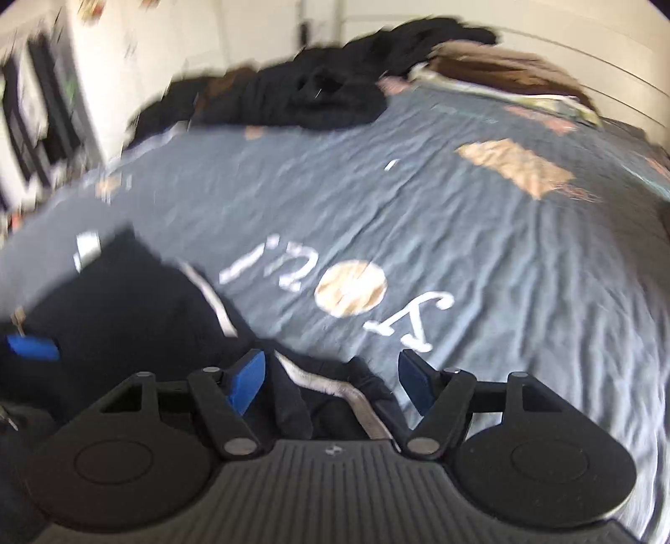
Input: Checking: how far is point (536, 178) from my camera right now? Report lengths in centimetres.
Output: From the viewpoint of this photo, point (536, 178) is 40.5 centimeters away.
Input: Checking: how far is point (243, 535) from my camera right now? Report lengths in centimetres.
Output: From the viewpoint of this photo, point (243, 535) is 3.3 centimeters away.
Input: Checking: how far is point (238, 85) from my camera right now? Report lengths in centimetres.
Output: From the viewpoint of this photo, point (238, 85) is 60.1 centimeters away.
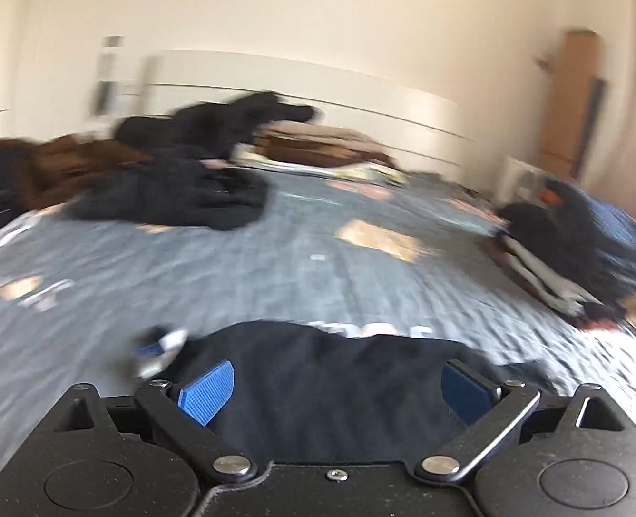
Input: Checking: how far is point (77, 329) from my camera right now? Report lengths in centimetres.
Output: From the viewpoint of this photo, point (77, 329) is 37.5 centimeters away.
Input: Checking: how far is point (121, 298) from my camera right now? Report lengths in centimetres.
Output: From the viewpoint of this photo, point (121, 298) is 45.7 centimeters away.
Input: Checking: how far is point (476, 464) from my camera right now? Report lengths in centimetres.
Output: From the viewpoint of this photo, point (476, 464) is 5.7 centimeters away.
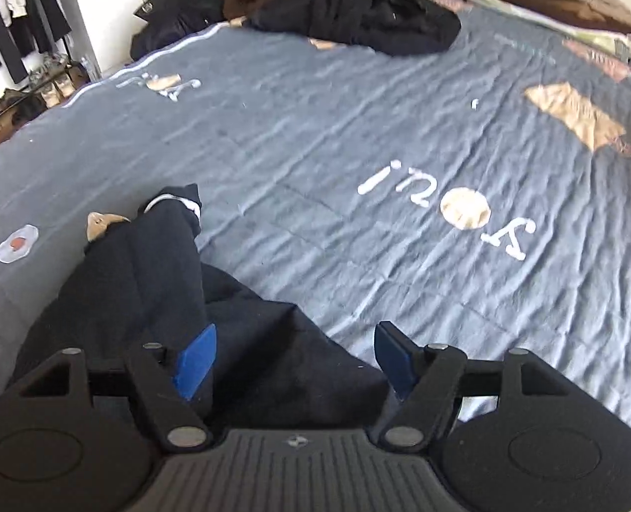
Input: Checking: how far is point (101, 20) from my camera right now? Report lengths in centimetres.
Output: From the viewpoint of this photo, point (101, 20) is 142.7 centimeters away.
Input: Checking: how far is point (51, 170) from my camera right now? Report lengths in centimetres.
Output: From the viewpoint of this photo, point (51, 170) is 46.2 centimeters away.
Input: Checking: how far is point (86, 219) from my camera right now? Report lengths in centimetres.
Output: From the viewpoint of this photo, point (86, 219) is 39.2 centimeters away.
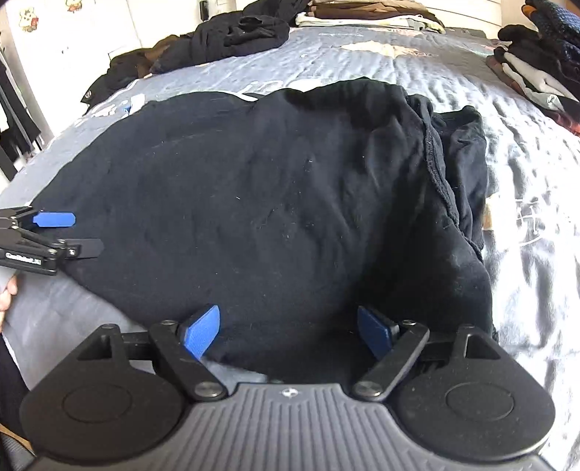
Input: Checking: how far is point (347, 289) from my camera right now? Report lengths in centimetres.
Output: From the viewpoint of this photo, point (347, 289) is 15.3 centimeters away.
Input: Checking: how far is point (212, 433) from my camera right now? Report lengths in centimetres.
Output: From the viewpoint of this photo, point (212, 433) is 4.3 centimeters away.
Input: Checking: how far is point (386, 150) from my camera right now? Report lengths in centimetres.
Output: From the viewpoint of this photo, point (386, 150) is 21.3 centimeters away.
